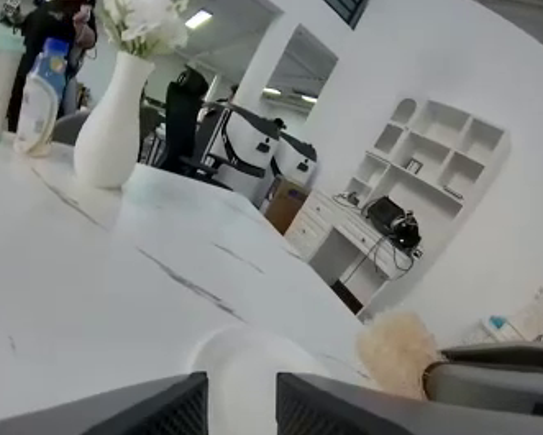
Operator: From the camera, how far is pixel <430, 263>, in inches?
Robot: 72.9 inches.
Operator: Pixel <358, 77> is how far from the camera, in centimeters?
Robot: 289.9 centimeters.
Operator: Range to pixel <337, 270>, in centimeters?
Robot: 235.3 centimeters.
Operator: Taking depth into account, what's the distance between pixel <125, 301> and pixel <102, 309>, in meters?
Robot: 0.024 meters.
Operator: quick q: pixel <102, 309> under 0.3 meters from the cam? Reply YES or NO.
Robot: YES.
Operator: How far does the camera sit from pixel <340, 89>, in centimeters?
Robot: 307.2 centimeters.
